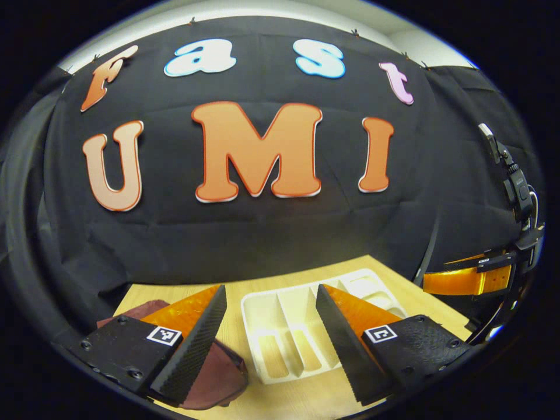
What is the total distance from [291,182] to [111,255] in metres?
0.736

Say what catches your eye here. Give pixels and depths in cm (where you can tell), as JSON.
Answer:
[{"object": "dark red schoolbag", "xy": [210, 379]}, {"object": "white bookshelf", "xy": [301, 326], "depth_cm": 44.5}, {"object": "wooden table", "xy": [301, 402]}]

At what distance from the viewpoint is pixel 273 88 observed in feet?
1.398

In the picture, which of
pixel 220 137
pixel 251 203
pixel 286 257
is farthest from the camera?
pixel 286 257

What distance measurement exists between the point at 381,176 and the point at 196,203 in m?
0.673

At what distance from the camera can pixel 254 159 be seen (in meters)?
0.493

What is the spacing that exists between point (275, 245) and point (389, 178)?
21.96 inches

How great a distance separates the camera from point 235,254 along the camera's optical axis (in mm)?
599

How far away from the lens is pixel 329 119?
0.515 meters

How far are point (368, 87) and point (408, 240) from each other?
876 mm

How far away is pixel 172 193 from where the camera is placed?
47.4 cm

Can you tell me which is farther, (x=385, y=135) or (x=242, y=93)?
(x=385, y=135)

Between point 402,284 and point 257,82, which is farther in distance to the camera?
point 402,284

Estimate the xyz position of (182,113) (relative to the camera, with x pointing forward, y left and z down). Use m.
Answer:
(0.406, 0.267, -0.313)

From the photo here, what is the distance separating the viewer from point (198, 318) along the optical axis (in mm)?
89

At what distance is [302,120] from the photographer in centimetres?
49.4

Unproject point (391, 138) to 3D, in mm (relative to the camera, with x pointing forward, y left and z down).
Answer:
(614, -461, -331)

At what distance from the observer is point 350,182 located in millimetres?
615
